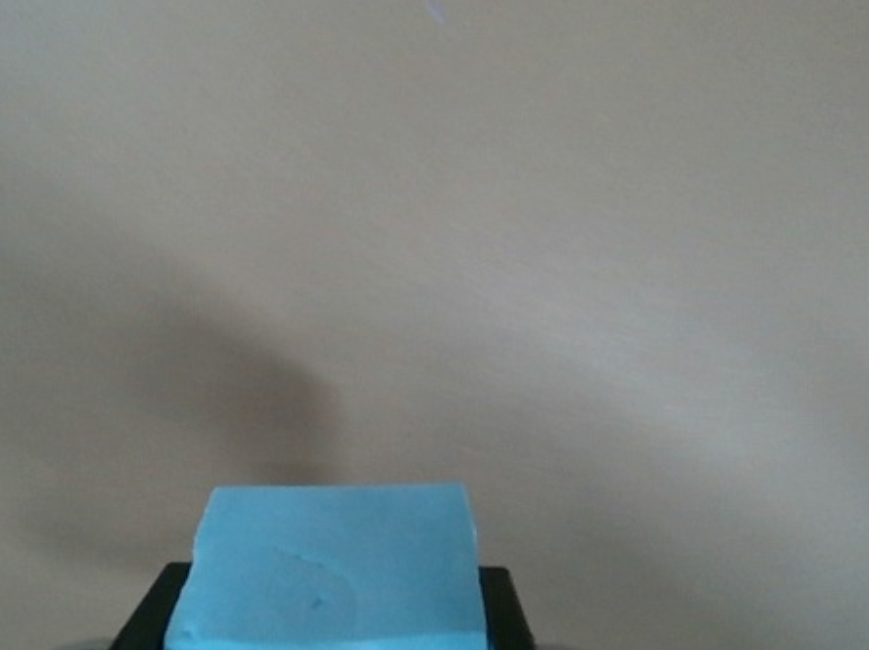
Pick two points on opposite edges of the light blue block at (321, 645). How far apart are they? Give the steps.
Physical size ≈ 5.5 cm
Opposite edges: (166, 645), (487, 645)
Size in the image = 487 - 166 = 321 px
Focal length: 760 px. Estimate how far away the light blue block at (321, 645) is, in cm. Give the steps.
Depth = focal length · physical size / size in the image = 760 · 5.5 / 321 = 13.0 cm
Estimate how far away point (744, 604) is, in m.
0.278
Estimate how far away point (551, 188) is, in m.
0.233
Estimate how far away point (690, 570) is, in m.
0.271
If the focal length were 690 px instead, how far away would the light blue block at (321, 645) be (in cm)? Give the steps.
Depth = focal length · physical size / size in the image = 690 · 5.5 / 321 = 11.8 cm
